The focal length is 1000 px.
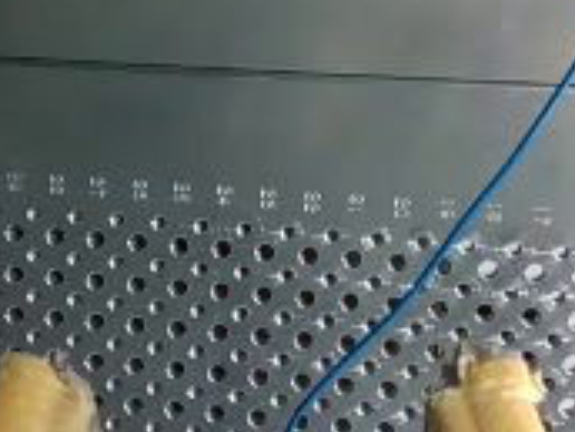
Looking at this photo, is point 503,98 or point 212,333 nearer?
point 503,98

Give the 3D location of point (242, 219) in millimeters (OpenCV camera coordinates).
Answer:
(-20, 2, 455)

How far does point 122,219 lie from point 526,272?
18.5 centimetres

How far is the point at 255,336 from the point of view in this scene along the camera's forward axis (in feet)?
1.529

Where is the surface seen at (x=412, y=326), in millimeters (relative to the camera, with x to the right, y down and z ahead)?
(57, 50, 457)

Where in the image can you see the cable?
(529, 138)

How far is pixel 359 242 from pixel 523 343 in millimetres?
85

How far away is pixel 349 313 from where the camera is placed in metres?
0.456

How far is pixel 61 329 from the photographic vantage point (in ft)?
1.554

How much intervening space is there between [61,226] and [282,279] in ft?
0.348

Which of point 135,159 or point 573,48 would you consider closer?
point 573,48

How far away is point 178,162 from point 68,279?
0.256 ft

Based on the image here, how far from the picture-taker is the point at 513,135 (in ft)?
1.424

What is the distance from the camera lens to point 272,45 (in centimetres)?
44.0

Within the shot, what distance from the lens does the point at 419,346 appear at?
0.455 metres

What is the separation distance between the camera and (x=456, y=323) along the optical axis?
1.480ft

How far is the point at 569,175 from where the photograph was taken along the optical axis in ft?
1.425
